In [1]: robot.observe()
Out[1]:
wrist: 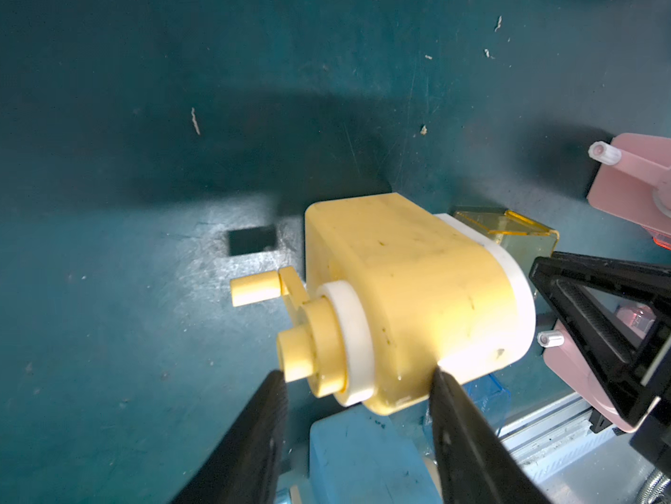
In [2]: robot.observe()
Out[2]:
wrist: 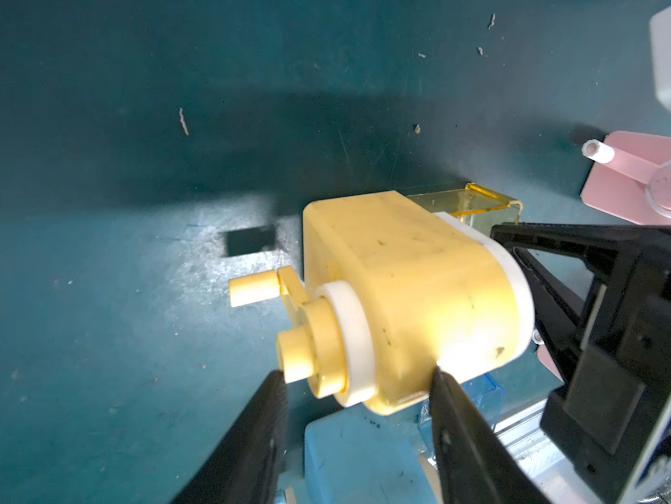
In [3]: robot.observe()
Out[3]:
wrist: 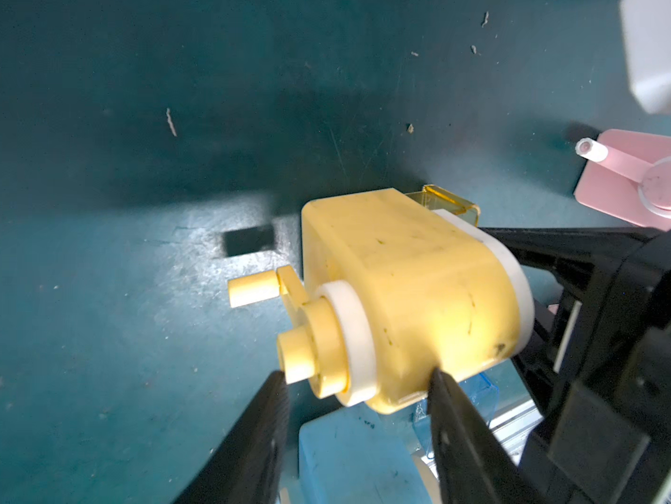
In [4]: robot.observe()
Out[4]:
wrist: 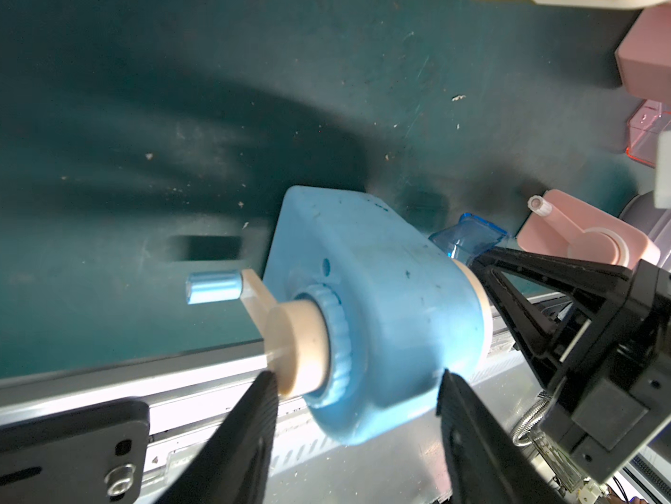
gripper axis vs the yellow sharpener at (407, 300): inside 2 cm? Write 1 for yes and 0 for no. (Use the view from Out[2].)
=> 0
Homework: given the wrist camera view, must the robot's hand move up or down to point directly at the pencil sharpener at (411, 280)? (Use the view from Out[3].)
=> Up
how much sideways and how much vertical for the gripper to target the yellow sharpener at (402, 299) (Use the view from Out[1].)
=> Right by 1.2 cm, then up by 2.8 cm
